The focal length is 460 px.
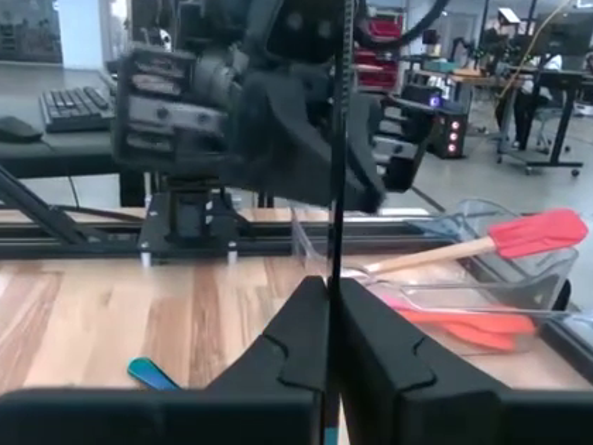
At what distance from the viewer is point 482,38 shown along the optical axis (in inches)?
194.61

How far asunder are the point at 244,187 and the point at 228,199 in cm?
40.3

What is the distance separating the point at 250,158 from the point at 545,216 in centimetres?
38.5

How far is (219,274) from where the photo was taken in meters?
0.557

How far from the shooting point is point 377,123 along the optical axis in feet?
0.914

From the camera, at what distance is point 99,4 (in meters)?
4.829

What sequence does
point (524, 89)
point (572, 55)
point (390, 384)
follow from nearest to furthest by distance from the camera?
point (390, 384) < point (572, 55) < point (524, 89)

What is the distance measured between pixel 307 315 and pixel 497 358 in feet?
1.398

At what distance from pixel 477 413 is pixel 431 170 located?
4471 mm

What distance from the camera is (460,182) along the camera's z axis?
4034 mm

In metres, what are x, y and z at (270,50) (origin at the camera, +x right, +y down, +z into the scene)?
(-0.014, -0.093, 0.248)

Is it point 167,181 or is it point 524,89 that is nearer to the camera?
point 167,181

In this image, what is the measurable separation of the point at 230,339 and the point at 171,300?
95mm

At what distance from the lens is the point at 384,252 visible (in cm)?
64.1

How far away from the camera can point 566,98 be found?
4381mm

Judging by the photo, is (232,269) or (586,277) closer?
(232,269)

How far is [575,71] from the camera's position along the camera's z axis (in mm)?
4260

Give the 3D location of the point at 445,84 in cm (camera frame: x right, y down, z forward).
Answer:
(158.7, -147.7, 491.6)

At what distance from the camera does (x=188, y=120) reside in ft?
0.740

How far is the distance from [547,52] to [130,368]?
493.5 cm

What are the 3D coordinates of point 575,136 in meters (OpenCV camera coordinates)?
(3.291, -1.018, 5.459)

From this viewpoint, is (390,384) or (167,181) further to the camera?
(167,181)

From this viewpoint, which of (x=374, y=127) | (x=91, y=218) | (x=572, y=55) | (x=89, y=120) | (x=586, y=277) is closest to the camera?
(x=374, y=127)
